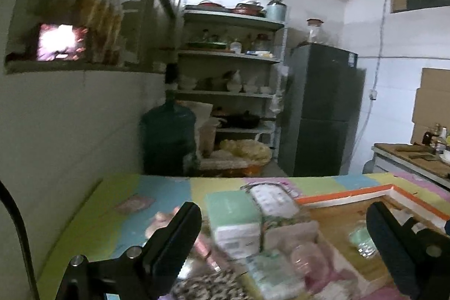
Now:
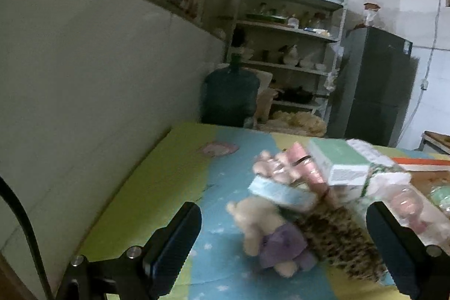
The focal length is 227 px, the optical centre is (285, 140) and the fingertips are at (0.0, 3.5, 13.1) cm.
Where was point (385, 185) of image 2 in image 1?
[284, 239]
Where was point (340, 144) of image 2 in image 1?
[237, 197]
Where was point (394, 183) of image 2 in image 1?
[295, 235]
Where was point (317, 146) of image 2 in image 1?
[209, 203]
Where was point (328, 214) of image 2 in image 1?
[207, 279]
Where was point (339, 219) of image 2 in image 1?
[219, 284]
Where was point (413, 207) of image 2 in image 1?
[309, 266]
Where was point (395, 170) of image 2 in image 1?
[296, 222]
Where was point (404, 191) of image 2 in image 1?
[298, 248]
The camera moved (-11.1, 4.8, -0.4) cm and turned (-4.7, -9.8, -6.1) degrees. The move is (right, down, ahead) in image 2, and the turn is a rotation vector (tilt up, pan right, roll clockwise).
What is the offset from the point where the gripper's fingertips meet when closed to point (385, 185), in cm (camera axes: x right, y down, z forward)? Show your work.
Match in image 1: (284, 239)
Lens distortion: too large to triangulate
Depth by eye ≈ 31.3 cm
Right of the camera ≈ 15.1 cm
Down from the camera ≈ 6.7 cm
From the fingertips = (right, down, depth) − fingertips = (15.1, 6.7, 31.3) − (0.0, 3.5, 13.1) = (15.1, 3.2, 18.2) cm
Would the fingertips close on that exact spot? no
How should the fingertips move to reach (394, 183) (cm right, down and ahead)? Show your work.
Match in image 1: (295, 235)
Lens distortion: too large to triangulate
Depth by eye ≈ 31.7 cm
Right of the camera ≈ 16.8 cm
Down from the camera ≈ 6.6 cm
From the fingertips = (right, down, depth) − fingertips = (16.8, 6.6, 31.7) − (0.0, 3.5, 13.1) = (16.8, 3.1, 18.6) cm
Would the fingertips close on that exact spot? no
